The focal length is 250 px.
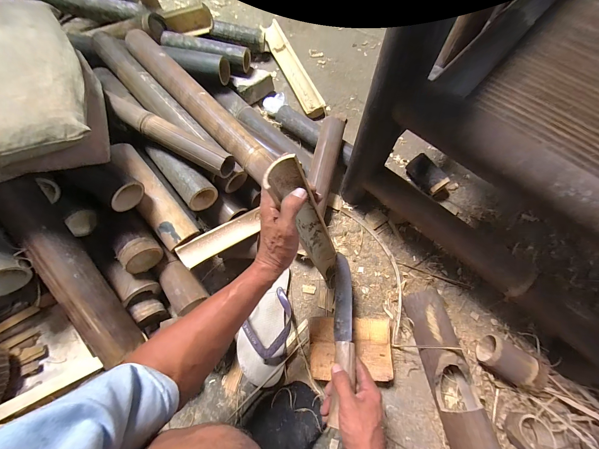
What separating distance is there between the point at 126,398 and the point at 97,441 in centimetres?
4.9

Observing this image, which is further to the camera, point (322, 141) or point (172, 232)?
point (322, 141)

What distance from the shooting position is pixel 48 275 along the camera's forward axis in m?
0.411

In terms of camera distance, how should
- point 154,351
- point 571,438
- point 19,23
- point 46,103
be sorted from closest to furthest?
point 154,351 < point 46,103 < point 19,23 < point 571,438

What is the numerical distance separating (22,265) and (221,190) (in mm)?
352

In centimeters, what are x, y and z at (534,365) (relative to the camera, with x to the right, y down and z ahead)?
(44.2, 26.6, 47.6)

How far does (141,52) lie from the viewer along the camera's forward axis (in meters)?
0.628

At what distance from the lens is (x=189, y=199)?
1.725 feet

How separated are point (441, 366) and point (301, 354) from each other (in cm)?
27.3

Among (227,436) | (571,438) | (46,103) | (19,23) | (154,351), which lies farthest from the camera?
(571,438)

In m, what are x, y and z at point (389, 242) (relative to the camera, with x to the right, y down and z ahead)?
(0.227, 0.045, 0.636)

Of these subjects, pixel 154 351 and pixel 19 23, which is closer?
pixel 154 351

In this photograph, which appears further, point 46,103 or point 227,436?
point 46,103

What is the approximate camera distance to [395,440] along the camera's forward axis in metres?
0.479

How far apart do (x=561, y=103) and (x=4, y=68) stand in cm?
82.5

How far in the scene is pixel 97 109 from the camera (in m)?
0.447

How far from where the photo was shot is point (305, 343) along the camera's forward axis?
1.784 feet

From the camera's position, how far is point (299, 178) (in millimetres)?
351

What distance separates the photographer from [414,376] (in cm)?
52.3

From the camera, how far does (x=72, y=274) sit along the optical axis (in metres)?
0.411

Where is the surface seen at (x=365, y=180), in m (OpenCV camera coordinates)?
(0.147, -0.098, 0.569)

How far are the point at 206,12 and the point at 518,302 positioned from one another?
1.092 m

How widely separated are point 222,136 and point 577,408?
89.9 centimetres
